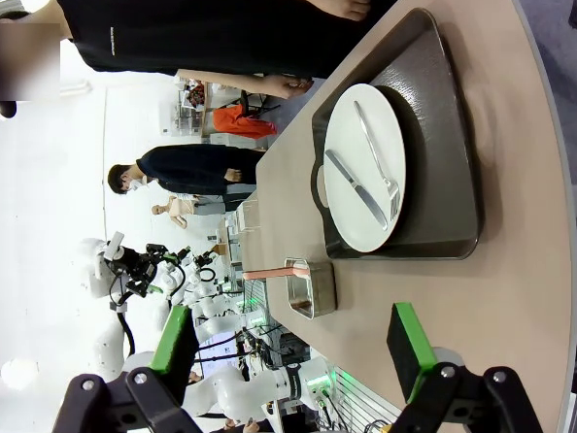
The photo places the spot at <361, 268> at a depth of 0.60 m.
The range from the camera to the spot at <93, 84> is 4.03 m.
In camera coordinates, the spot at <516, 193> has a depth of 0.28 m.
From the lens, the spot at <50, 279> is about 3.67 m away.
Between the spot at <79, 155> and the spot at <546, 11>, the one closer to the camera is the spot at <546, 11>.
